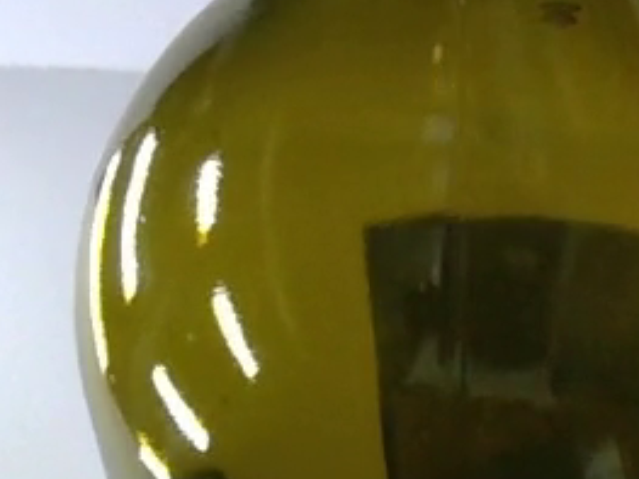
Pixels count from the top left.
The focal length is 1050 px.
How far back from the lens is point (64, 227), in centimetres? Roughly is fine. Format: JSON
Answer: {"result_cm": 80}
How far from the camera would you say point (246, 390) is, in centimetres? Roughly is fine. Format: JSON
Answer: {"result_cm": 8}
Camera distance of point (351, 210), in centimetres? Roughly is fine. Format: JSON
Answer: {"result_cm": 8}
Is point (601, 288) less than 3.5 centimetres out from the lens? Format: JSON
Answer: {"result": false}
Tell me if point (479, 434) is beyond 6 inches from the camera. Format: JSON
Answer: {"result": false}
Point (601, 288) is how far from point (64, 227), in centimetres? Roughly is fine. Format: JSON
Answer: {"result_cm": 75}
